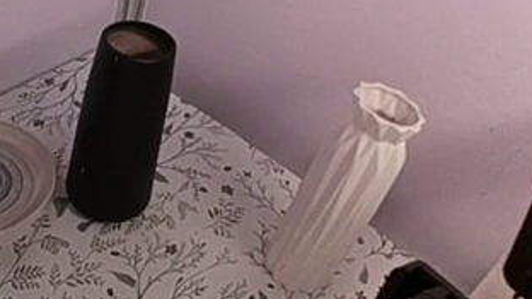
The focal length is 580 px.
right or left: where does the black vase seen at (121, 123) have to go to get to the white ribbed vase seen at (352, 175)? right
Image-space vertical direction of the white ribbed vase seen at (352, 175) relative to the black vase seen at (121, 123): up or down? down
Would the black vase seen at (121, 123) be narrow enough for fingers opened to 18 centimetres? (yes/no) yes
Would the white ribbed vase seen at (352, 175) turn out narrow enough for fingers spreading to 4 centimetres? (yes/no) no
